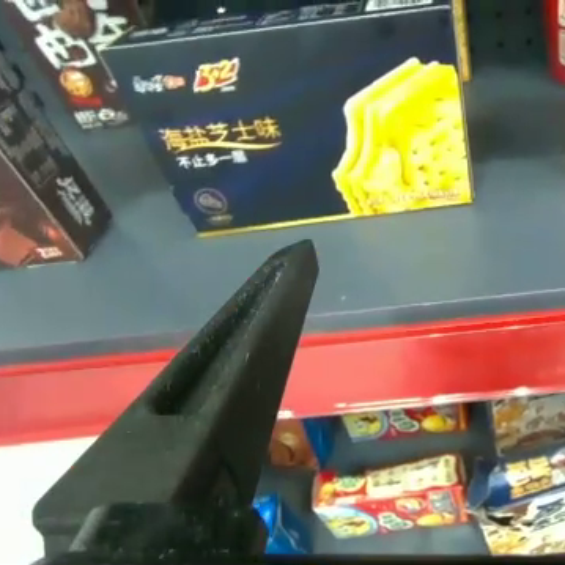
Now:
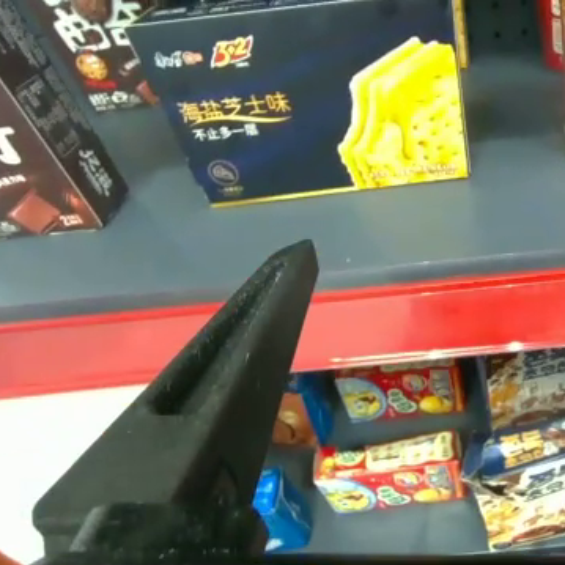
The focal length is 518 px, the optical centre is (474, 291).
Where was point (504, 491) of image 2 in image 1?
[510, 522]
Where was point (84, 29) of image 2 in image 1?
[67, 44]
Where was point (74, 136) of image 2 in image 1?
[51, 163]
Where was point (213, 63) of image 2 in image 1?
[196, 88]
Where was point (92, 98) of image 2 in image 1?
[77, 115]
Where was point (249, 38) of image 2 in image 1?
[235, 61]
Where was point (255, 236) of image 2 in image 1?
[245, 270]
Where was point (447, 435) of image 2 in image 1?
[451, 458]
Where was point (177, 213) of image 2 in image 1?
[162, 243]
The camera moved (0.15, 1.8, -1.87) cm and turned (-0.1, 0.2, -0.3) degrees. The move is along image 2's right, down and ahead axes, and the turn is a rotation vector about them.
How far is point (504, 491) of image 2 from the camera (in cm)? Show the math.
Match in image 1: (510, 522)
Lens distortion: small
With the camera's turn undone = (510, 522) rotated by (0.1, -0.2, 0.3) degrees = (507, 521)
Parallax in y = 521 - 491 = 30 px
Pixels from centre = 521 - 291 = 230 px
Depth = (focal length · move down - pixels from centre · move ahead) / parallax = (518 · 1.8 - 230 · (-1.87)) / 30 = (932.4 - (-430.1)) / 30 = 1362.5 / 30 = 45.4 cm
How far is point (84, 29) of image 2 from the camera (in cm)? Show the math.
Match in image 1: (67, 44)
Lens distortion: too large to triangulate
Depth by eye ≈ 37.6 cm
